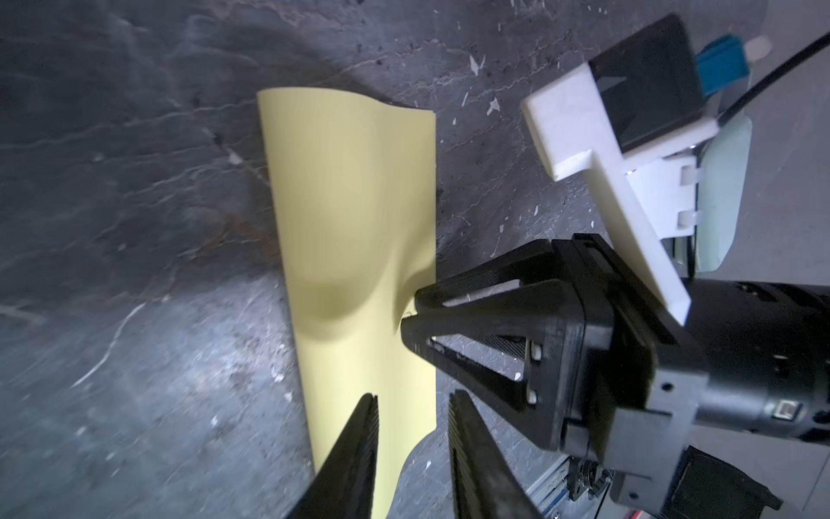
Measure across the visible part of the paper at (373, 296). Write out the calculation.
Actual span ≈ 21.3 cm
Opposite edges: (343, 91), (400, 470)
Span in the image = √((400 - 343)² + (470 - 91)²) = 383 px
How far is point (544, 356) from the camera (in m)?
0.110
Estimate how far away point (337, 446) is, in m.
0.071
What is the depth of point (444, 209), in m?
0.169
